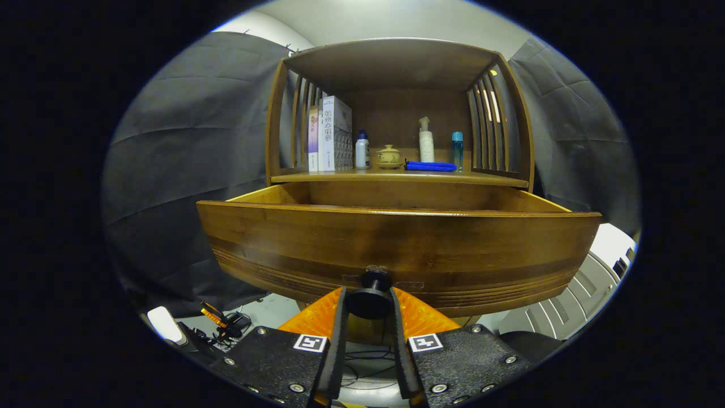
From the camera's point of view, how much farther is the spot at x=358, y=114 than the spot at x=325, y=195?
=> Roughly 15.6 centimetres.
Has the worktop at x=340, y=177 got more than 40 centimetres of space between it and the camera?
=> No.
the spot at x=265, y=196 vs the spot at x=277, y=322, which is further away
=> The spot at x=277, y=322.
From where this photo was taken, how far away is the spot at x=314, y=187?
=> Roughly 43.0 centimetres.
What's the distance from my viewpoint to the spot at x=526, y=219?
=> Roughly 10.4 centimetres.
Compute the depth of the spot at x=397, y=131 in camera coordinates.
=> Roughly 57.8 centimetres.
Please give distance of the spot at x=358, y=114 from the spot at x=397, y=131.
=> Roughly 16.2 centimetres.
